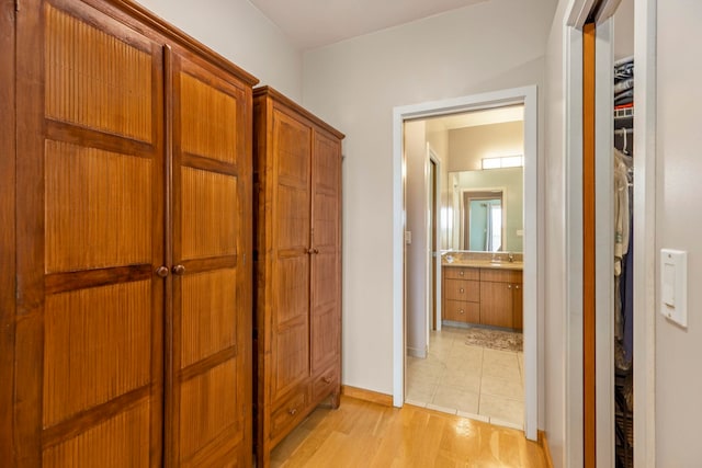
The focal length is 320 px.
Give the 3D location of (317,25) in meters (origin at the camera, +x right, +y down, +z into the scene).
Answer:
(-0.24, -1.48, 2.29)

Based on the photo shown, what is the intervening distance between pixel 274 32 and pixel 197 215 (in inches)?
68.8

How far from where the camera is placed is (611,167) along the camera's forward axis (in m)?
1.21

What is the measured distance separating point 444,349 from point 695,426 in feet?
10.2

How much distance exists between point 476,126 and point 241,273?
403 centimetres

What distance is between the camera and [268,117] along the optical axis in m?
1.60

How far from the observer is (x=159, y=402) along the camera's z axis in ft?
3.60

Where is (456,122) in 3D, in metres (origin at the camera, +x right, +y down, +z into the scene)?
(1.38, -1.45, 4.18)

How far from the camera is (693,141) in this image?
1.65 ft

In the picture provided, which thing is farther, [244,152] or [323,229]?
[323,229]

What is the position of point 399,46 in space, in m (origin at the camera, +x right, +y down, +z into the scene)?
(0.35, -1.34, 2.30)

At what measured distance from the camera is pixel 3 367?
73 cm

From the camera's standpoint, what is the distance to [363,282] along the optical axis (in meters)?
2.41

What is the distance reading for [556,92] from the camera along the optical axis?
1490 millimetres

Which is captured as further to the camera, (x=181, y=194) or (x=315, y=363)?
(x=315, y=363)

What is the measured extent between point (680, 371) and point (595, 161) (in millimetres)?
934

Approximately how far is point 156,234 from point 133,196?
0.14 meters

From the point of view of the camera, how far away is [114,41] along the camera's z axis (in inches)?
37.6

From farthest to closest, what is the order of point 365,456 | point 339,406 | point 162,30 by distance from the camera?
point 339,406, point 365,456, point 162,30

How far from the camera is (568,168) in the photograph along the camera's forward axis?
1272 mm

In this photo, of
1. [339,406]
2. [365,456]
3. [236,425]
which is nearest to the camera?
[236,425]

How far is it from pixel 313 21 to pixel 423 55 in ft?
2.65

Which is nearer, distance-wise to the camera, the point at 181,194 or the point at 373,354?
the point at 181,194
